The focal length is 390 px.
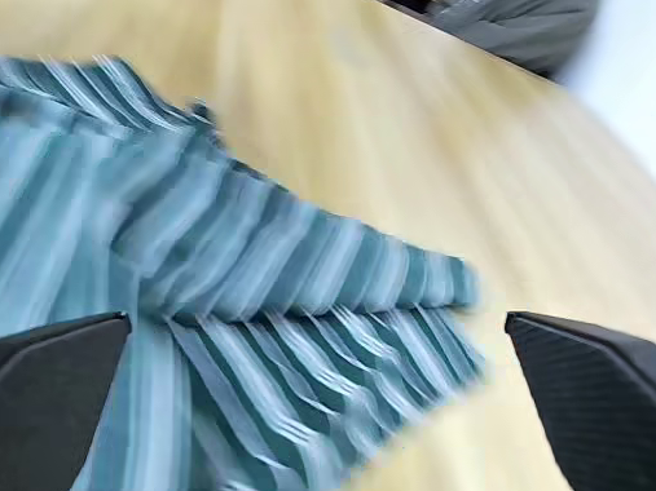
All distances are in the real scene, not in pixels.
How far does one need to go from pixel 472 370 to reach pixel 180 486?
0.185 metres

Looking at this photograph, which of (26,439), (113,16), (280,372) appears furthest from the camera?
(113,16)

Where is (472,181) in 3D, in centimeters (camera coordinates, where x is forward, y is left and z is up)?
(45.3, -16.2, 7.0)

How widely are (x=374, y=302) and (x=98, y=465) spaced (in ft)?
0.542

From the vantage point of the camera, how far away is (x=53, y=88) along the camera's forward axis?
0.896ft

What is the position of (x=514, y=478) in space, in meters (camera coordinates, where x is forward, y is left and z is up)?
(0.209, -0.104, -0.130)

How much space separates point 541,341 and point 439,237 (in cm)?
27.3

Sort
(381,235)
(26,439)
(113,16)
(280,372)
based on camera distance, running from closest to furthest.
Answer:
(26,439), (280,372), (381,235), (113,16)

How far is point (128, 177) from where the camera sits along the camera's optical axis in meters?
0.241

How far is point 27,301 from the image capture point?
0.563ft

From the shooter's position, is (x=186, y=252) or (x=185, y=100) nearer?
(x=186, y=252)

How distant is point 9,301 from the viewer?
6.64 inches

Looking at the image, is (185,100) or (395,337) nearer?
(395,337)

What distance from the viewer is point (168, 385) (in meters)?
0.168

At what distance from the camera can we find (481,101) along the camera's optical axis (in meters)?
0.669

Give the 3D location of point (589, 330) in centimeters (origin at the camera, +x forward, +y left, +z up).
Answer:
(6.9, -4.6, -1.5)

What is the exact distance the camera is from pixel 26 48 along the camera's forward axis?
30.6cm

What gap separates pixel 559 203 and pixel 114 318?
21.50 inches

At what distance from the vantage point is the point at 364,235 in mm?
282

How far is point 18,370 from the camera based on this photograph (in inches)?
2.29

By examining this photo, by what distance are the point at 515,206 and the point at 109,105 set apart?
407mm

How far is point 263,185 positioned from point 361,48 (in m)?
0.414

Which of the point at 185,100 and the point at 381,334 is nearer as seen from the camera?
the point at 381,334
